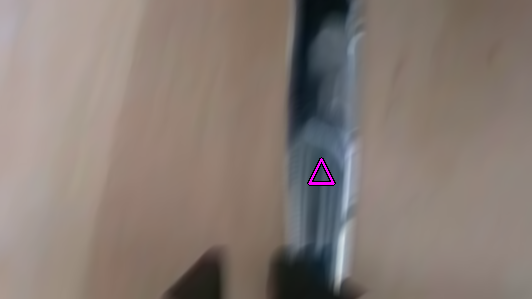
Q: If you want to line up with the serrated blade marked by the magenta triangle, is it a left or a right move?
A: Right.
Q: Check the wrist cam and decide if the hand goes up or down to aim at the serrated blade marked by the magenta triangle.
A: Up.
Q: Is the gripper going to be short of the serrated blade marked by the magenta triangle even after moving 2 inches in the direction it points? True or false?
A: False.
